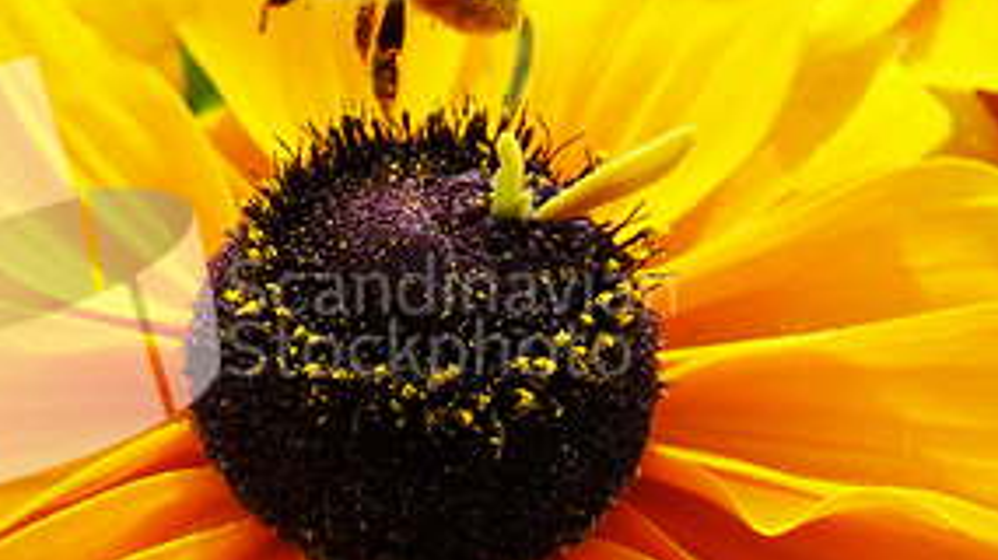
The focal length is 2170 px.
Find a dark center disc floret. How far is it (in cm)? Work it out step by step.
Location: (425, 358)
Edges: (292, 159), (555, 551)
Apparent span = √((555 - 292)² + (551 - 159)²) = 472 px
Actual span ≈ 1.8 cm
Distance from the camera = focal length · actual span / apparent span = 2170 · 1.8 / 472 = 8.3 cm
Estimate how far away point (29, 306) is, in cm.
8.9
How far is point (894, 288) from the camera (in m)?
0.091
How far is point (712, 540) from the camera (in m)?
0.091
